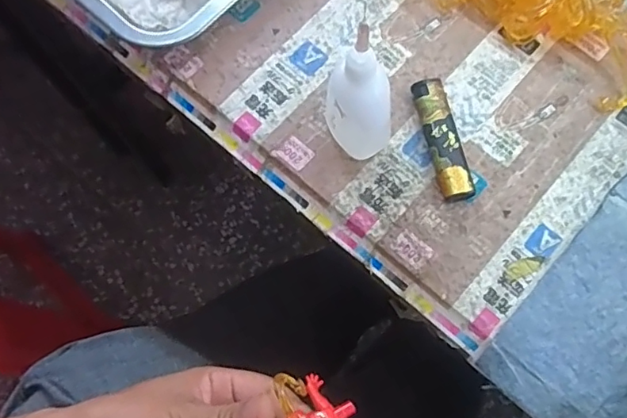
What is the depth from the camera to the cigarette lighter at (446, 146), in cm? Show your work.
Edge pixels: (423, 79), (461, 199)
Physical size across the line of sight ~ 7.7 cm
Apparent size = sqrt((461 - 423)**2 + (199 - 79)**2) = 126 px
Focal length ~ 550 px
Depth = focal length * physical size / apparent size = 550 * 7.7 / 126 = 33.6 cm
